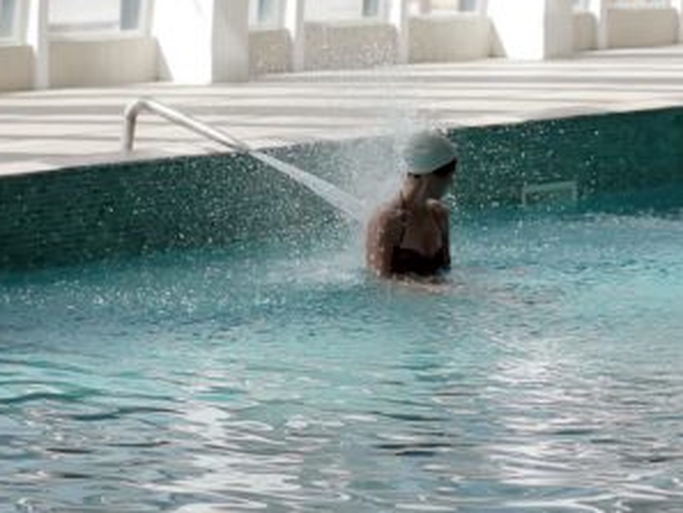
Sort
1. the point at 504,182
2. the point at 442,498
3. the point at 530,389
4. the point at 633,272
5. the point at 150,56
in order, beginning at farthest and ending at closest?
1. the point at 150,56
2. the point at 504,182
3. the point at 633,272
4. the point at 530,389
5. the point at 442,498

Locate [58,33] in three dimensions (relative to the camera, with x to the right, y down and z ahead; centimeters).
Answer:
(-189, -149, 1781)

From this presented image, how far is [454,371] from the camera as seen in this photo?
348 inches

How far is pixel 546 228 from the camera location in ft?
43.0

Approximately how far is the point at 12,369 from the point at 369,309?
1699 mm

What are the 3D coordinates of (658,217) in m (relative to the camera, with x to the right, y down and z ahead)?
(1.65, -0.20, 13.81)

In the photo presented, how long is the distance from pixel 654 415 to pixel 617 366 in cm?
92

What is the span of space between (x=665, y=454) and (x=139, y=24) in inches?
438

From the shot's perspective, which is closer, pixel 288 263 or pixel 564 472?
pixel 564 472

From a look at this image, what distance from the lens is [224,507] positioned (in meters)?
6.71

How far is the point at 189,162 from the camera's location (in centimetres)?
1216

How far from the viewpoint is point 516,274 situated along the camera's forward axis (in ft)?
36.8

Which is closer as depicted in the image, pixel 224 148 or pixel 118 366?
pixel 118 366

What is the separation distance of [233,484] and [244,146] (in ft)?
18.0

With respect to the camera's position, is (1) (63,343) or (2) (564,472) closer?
(2) (564,472)

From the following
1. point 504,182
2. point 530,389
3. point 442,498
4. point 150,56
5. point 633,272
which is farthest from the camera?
point 150,56

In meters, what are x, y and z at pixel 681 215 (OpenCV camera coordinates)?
(1.79, -0.22, 13.96)

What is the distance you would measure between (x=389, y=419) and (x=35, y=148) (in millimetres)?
5389

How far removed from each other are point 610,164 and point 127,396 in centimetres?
693

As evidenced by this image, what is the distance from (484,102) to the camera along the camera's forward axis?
53.2 ft

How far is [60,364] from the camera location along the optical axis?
900 cm

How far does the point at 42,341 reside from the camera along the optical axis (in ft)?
31.1

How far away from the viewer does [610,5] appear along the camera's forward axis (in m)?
22.8
